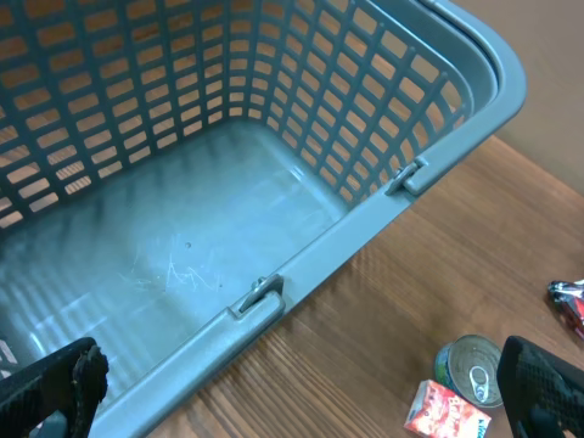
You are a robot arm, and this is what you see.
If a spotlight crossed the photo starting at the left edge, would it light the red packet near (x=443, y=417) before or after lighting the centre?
after
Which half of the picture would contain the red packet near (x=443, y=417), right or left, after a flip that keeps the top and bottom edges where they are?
left
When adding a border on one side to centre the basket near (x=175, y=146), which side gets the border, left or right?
left
